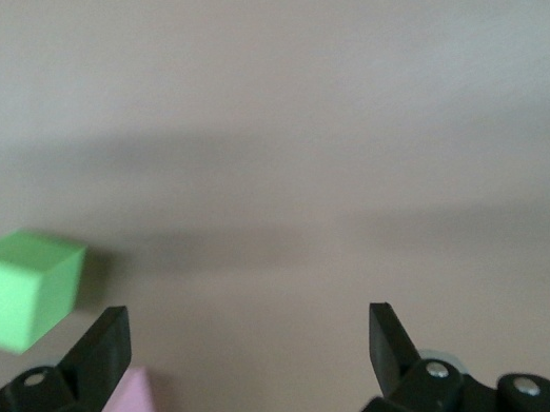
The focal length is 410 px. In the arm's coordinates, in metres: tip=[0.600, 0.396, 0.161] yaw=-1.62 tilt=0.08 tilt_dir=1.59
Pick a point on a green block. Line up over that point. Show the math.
Green block: pixel (14, 283)
Going straight down, the gripper lands at: (279, 211)
Gap right in the image ~ -0.177 m
Gap up in the image ~ -0.035 m
Image right, in the arm's axes = (cos(yaw), sin(yaw)) = (cos(-1.62), sin(-1.62)) = (-0.049, -0.999)
Image up, in the arm's axes = (-sin(yaw), cos(yaw)) = (0.999, -0.049)
Move = gap right * image right + gap up * image up = -0.177 * (-0.049, -0.999) + (-0.035) * (0.999, -0.049) = (-0.026, 0.179) m
Goal = tip + move = (0.600, 0.396) + (-0.026, 0.179) = (0.574, 0.575) m
Distance to move = sqrt((-0.026)**2 + 0.179**2) = 0.181 m
Lined up already (within 0.02 m)? 0.181 >= 0.02, so no
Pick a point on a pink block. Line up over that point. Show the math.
Pink block: pixel (131, 397)
Going straight down, the gripper lands at: (279, 211)
Gap right in the image ~ -0.128 m
Gap up in the image ~ -0.163 m
Image right, in the arm's axes = (cos(yaw), sin(yaw)) = (cos(-1.62), sin(-1.62)) = (-0.049, -0.999)
Image up, in the arm's axes = (-sin(yaw), cos(yaw)) = (0.999, -0.049)
Move = gap right * image right + gap up * image up = -0.128 * (-0.049, -0.999) + (-0.163) * (0.999, -0.049) = (-0.157, 0.136) m
Goal = tip + move = (0.600, 0.396) + (-0.157, 0.136) = (0.443, 0.532) m
Distance to move = sqrt((-0.157)**2 + 0.136**2) = 0.208 m
Lined up already (within 0.02 m)? 0.208 >= 0.02, so no
